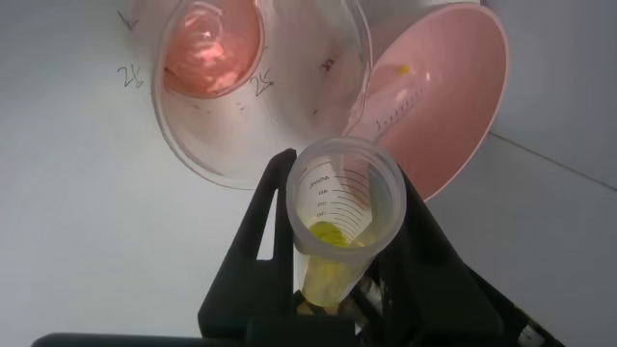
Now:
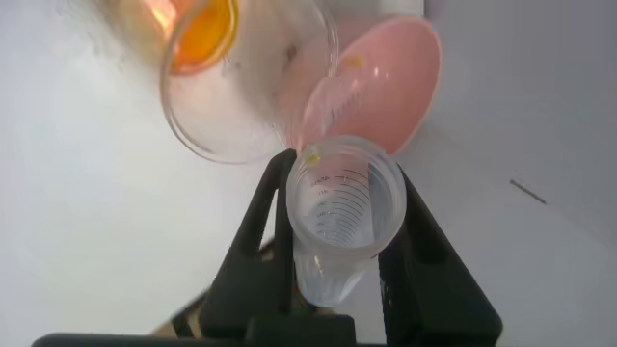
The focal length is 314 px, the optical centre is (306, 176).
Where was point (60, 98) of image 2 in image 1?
[92, 133]
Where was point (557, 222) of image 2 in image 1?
out of view
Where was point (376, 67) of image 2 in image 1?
[428, 71]
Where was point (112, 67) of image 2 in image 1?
[140, 97]
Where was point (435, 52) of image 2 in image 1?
[499, 41]
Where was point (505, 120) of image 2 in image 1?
[602, 116]
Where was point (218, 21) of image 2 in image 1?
[245, 38]
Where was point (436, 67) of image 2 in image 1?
[502, 60]
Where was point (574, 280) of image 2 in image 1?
out of view
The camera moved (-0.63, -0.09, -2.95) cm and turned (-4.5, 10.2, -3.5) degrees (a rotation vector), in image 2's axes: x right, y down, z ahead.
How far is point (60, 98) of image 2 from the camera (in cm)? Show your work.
Same point in image 1: (92, 133)
Lens distortion: small
Without the rotation = (92, 133) rotated by (4.5, -10.2, 3.5) degrees = (-3, 81)
Disparity in x = -3 - 60 = -63 px
Pixels from centre = -3 - 306 = -309 px
Depth = (focal length * move right - pixels from centre * move ahead) / disparity = (314 * (-0.63) - (-309) * (-2.95)) / (-63) = (-197.82 - 911.55) / (-63) = -1109.37 / (-63) = 17.6 cm
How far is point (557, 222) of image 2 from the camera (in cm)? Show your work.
Same point in image 1: out of view, so can't triangulate
Depth by eye ~ 36.4 cm
